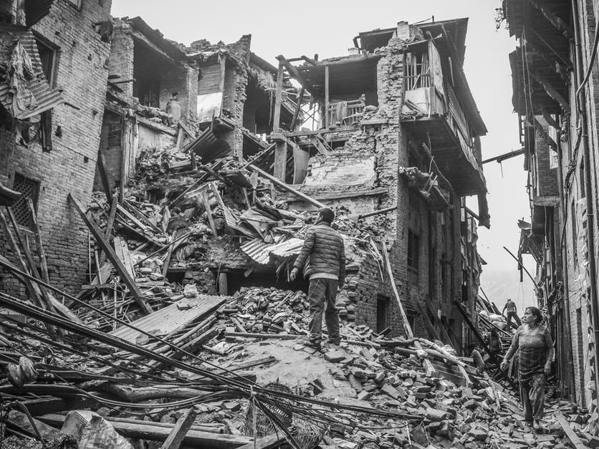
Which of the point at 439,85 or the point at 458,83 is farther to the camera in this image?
the point at 458,83

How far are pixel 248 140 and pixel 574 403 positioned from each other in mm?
18158

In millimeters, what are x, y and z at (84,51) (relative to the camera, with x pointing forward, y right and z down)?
(14667, -5901, -4767)

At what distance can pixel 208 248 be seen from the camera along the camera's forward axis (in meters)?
13.5

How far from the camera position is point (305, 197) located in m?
16.3

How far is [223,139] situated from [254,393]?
19.9 meters

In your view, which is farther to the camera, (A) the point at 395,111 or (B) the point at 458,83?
(B) the point at 458,83

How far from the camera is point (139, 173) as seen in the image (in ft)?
62.7

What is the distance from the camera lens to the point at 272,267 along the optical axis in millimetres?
12651

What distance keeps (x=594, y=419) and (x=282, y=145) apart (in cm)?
1337

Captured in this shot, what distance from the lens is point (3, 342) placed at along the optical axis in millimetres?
5805

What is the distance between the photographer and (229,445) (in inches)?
178

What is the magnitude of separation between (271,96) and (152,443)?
2354cm

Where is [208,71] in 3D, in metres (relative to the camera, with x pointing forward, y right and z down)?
(24.85, -4.28, -7.23)

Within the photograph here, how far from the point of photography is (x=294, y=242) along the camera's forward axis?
12.6 metres

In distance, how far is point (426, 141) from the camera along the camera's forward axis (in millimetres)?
18431

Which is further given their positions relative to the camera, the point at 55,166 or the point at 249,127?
the point at 249,127

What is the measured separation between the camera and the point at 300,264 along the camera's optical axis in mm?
8510

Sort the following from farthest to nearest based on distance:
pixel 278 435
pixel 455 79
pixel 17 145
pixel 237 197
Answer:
pixel 455 79 → pixel 237 197 → pixel 17 145 → pixel 278 435

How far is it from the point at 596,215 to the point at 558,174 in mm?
7041

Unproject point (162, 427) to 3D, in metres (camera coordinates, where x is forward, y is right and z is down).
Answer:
(4.61, -1.19, 1.77)

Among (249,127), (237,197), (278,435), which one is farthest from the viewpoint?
(249,127)

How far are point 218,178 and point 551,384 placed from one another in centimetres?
1134
